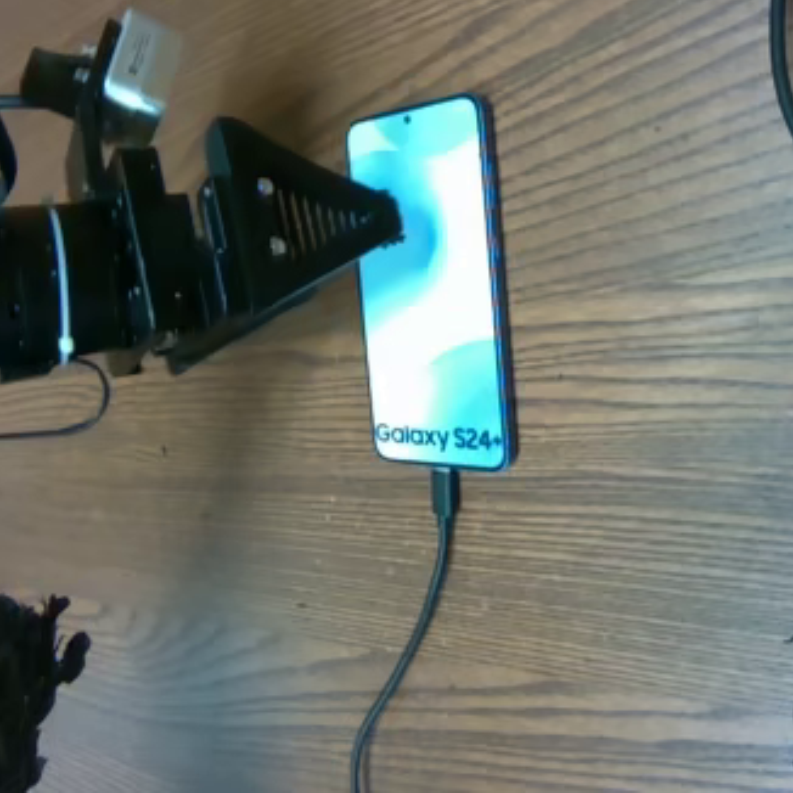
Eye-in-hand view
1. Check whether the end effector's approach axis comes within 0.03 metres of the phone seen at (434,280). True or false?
False.
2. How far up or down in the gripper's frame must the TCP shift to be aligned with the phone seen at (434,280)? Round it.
2 inches down.
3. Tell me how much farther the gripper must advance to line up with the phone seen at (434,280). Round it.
About 10 inches.
